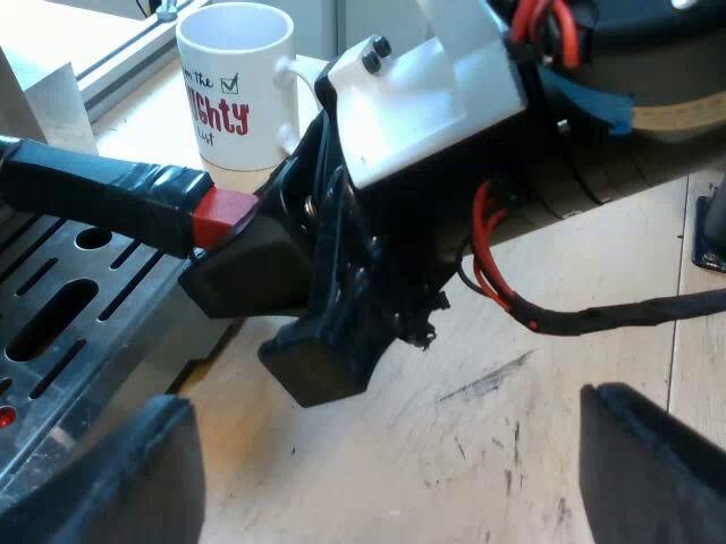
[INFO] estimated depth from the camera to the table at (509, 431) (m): 0.361
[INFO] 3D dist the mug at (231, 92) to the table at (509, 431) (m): 0.290
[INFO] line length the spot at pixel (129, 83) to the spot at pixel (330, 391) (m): 0.514
